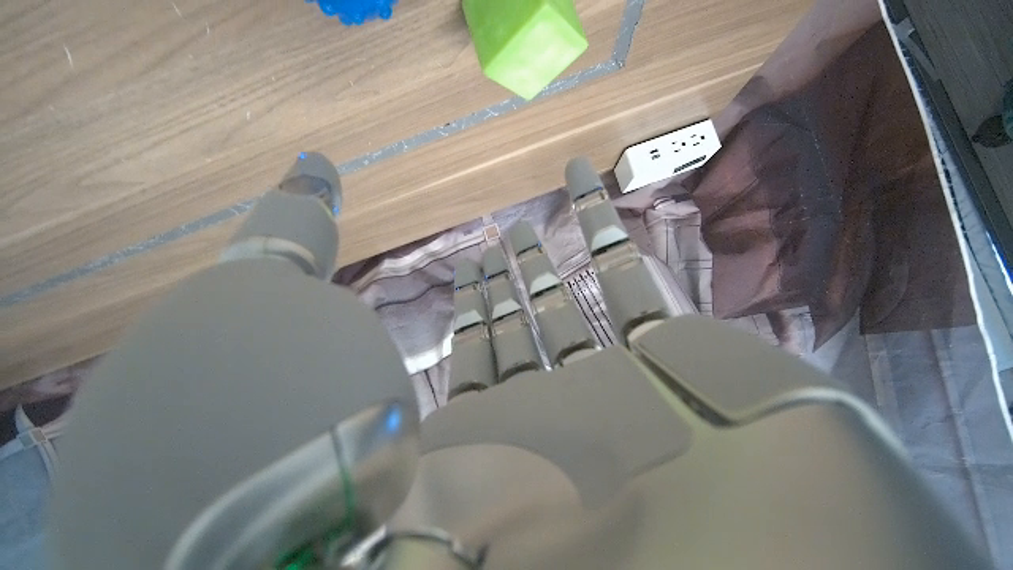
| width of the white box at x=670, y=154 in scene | 6.9 centimetres |
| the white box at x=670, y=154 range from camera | 53.8 centimetres |
